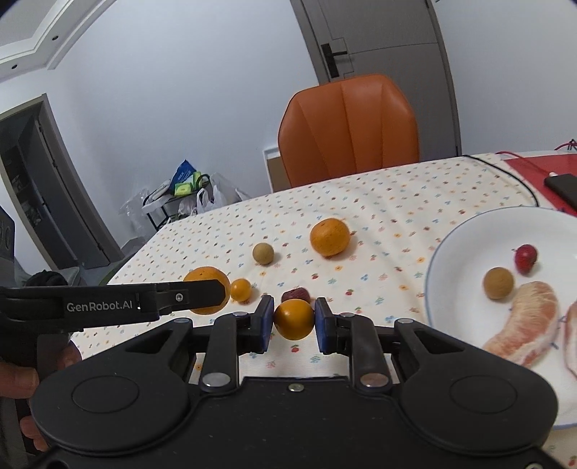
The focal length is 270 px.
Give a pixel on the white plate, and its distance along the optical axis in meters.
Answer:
(450,245), 0.200 meters

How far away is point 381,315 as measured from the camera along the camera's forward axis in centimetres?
20.9

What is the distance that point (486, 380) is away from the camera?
0.047 meters

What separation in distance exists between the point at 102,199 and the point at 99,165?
1.291ft

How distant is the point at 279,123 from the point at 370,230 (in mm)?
1659

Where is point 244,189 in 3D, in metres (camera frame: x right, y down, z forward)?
(-0.410, -0.379, 2.075)

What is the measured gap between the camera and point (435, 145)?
1.654 metres

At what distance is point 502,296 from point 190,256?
1.362ft

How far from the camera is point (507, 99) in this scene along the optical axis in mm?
813

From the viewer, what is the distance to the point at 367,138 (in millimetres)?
870

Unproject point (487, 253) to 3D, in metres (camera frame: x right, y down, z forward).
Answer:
(0.172, 0.014, 0.198)

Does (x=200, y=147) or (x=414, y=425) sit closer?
(x=414, y=425)

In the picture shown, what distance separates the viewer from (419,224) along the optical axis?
0.293 m

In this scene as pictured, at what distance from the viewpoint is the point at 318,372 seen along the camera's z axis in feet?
0.613

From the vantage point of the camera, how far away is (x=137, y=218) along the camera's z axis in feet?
7.401

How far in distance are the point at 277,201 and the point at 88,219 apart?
111.55 inches

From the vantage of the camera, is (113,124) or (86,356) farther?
(113,124)

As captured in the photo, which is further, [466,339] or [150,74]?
[150,74]

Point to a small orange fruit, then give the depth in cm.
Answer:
(294,319), 11.9 cm
